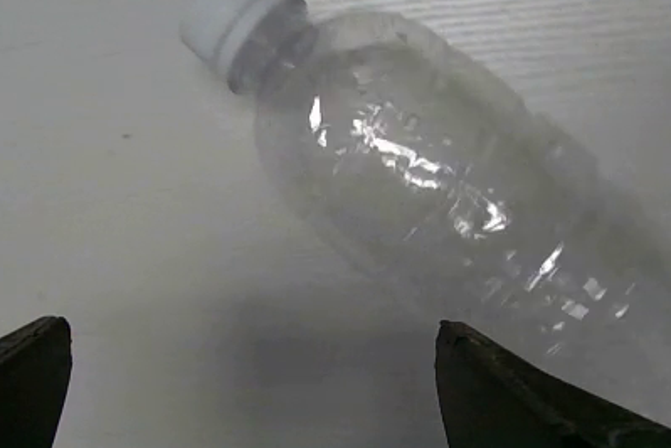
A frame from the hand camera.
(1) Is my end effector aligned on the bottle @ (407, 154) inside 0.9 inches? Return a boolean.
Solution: False
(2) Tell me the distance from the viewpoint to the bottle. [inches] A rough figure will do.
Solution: 9 inches
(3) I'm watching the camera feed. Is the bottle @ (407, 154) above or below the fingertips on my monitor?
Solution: Above
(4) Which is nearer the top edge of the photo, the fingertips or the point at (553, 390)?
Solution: The fingertips
